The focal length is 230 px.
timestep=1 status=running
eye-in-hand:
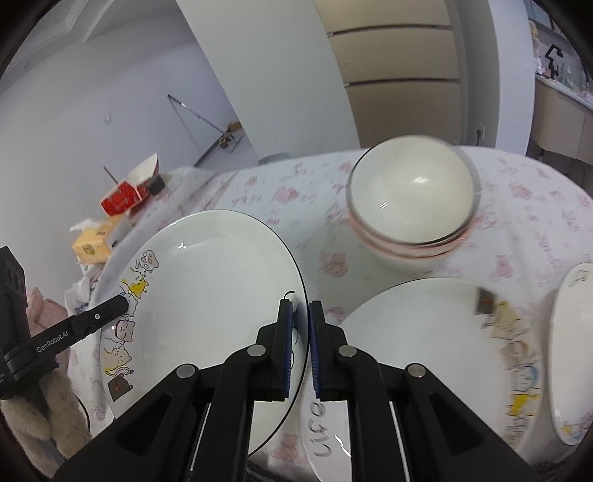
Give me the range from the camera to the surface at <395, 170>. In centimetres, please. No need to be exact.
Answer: Approximately 20 cm
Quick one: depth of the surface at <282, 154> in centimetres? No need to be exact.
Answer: Approximately 153 cm
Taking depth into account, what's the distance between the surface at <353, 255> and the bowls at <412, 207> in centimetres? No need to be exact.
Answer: Approximately 9 cm
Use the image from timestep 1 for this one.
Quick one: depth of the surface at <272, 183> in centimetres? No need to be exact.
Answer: Approximately 40 cm
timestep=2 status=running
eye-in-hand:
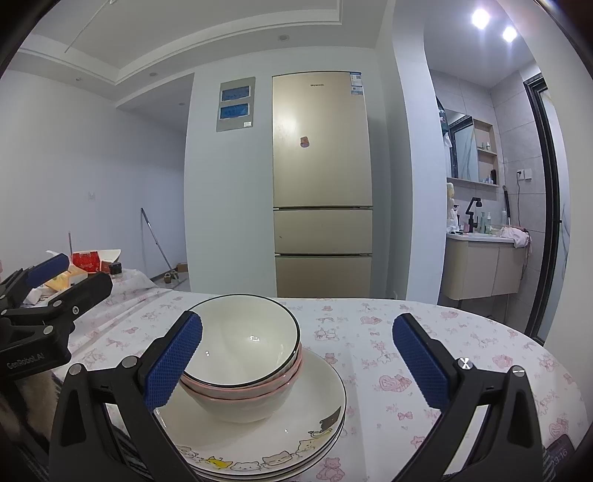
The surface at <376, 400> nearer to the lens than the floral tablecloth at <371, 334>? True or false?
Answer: True
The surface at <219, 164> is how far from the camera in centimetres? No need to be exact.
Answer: Approximately 171 cm
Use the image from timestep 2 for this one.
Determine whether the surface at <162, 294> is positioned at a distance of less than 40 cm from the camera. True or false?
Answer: False
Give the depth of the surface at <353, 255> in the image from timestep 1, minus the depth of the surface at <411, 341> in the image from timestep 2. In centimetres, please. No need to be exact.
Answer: 17 cm
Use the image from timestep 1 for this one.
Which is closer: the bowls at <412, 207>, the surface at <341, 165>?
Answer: The bowls at <412, 207>
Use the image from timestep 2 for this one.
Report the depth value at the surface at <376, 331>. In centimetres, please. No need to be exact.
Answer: Approximately 39 cm
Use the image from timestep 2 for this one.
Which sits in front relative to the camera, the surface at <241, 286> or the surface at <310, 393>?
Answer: The surface at <310, 393>
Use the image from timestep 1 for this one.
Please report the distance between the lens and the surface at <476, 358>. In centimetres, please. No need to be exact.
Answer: Approximately 13 cm
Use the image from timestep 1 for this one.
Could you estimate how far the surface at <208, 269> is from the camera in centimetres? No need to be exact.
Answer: Approximately 18 cm
